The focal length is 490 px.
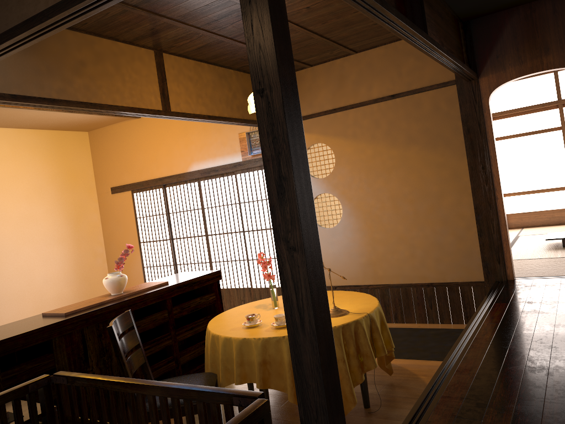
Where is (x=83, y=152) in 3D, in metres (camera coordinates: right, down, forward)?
(-3.16, -0.73, 7.78)

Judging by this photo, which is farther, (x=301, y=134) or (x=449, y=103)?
(x=449, y=103)

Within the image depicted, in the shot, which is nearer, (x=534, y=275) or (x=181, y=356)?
(x=181, y=356)

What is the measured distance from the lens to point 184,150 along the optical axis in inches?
270

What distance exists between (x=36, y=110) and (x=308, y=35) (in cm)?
351

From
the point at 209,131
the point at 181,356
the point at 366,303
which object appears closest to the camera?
the point at 366,303

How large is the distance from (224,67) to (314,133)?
131cm

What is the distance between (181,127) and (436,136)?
3.53m

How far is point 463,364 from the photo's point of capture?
288 cm

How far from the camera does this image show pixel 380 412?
11.1 feet

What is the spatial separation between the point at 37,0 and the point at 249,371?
2403 millimetres

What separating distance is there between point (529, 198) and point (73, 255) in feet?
34.3

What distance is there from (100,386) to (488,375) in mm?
1997

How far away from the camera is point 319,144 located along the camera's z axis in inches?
282

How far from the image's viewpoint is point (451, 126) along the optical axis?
16.3 ft

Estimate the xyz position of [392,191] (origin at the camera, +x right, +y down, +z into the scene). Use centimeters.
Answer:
(120, -7, 535)

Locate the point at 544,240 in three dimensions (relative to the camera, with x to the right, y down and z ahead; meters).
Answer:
(3.69, 0.60, 6.88)

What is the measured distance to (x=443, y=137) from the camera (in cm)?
503

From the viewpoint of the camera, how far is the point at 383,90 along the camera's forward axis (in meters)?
5.32

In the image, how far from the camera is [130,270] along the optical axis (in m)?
7.62

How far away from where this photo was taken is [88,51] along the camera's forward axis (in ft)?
12.4

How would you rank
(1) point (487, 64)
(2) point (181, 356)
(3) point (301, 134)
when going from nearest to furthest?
(3) point (301, 134) < (2) point (181, 356) < (1) point (487, 64)

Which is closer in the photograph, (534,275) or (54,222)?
(534,275)
